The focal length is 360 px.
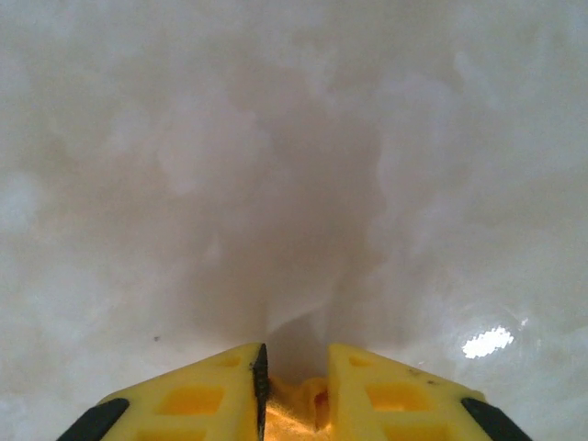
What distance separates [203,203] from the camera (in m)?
0.092

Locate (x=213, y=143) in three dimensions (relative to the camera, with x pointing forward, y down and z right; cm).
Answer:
(8.9, -2.0, -2.0)

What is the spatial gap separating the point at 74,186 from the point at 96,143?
0.042 feet

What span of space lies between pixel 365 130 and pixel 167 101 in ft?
0.159

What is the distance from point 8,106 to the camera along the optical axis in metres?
0.089

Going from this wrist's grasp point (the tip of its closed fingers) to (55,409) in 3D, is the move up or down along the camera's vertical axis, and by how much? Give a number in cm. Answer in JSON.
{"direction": "down", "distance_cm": 2.0}

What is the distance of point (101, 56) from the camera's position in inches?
3.38

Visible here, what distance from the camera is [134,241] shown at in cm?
9.5

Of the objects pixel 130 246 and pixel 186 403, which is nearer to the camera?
pixel 186 403

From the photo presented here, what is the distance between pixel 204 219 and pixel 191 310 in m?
0.026

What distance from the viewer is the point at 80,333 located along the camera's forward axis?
0.101 meters

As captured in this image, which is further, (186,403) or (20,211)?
(20,211)

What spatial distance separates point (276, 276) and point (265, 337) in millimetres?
18

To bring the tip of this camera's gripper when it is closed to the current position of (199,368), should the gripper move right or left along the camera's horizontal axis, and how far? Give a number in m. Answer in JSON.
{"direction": "left", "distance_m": 0.020}

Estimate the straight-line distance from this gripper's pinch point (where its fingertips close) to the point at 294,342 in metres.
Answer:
0.007

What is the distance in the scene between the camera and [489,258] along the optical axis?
9.2 centimetres

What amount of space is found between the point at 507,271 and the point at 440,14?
0.065 metres

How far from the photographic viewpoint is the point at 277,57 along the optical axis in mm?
84

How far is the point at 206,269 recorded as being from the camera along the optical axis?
96 mm

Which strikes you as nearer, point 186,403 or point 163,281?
point 186,403

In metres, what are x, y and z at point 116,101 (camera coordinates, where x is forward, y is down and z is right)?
(0.088, -0.030, -0.044)

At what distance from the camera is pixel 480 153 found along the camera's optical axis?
0.087 meters

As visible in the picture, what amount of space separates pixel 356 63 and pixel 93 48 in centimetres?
6.3

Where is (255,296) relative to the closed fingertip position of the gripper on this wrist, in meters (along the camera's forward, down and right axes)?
(0.004, -0.016, -0.011)

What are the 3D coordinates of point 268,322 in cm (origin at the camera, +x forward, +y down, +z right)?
(9.8, 2.7, -0.7)
